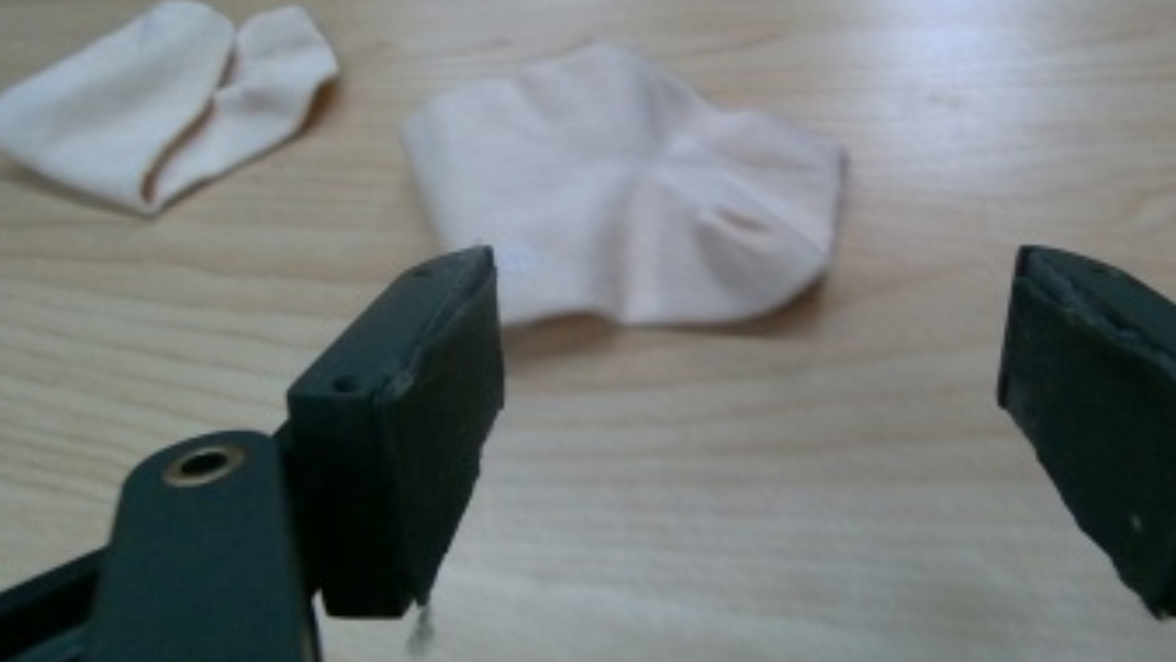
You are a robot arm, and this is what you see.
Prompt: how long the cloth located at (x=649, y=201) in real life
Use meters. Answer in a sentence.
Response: I'd put the cloth located at (x=649, y=201) at 0.113m.

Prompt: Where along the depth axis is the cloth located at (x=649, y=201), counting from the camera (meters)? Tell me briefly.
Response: 0.198m, roughly.

